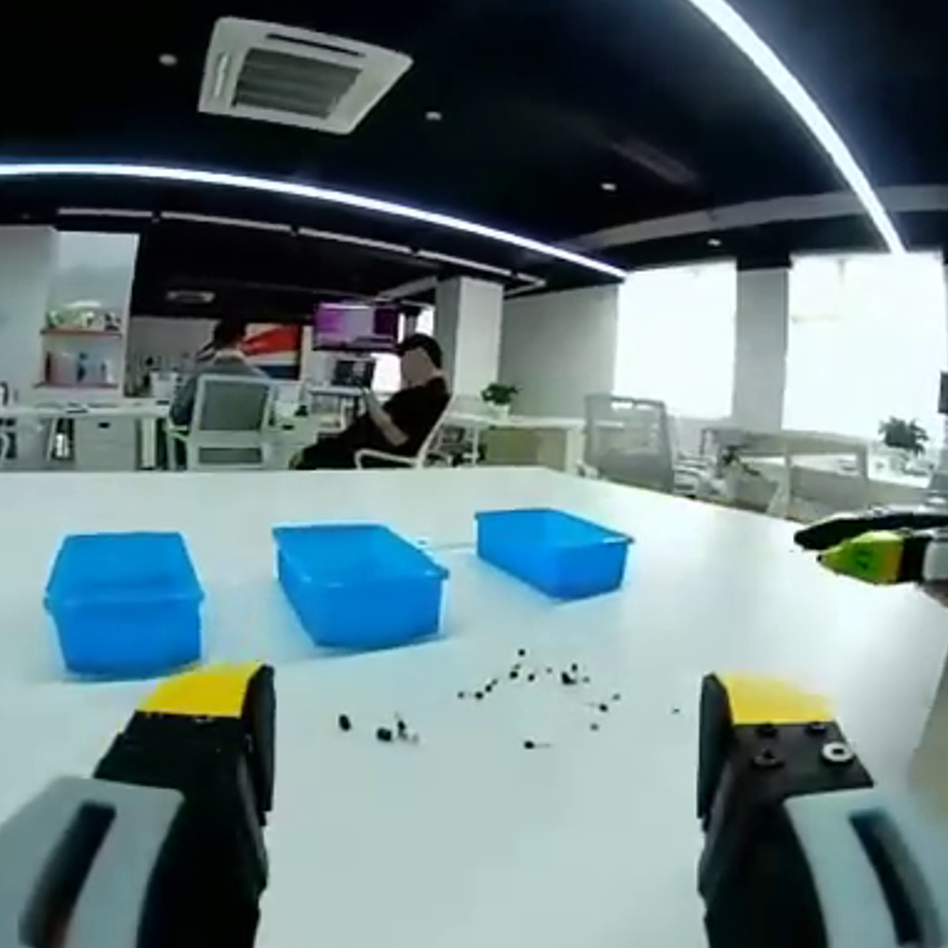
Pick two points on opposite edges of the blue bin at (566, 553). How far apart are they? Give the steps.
True span ≈ 18.1 cm
Opposite edges: (477, 527), (624, 576)
Apparent span = sqrt((624 - 477)^2 + (576 - 527)^2) = 155 px
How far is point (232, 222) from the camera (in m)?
4.035
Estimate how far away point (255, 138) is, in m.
2.758
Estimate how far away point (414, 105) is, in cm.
250.3
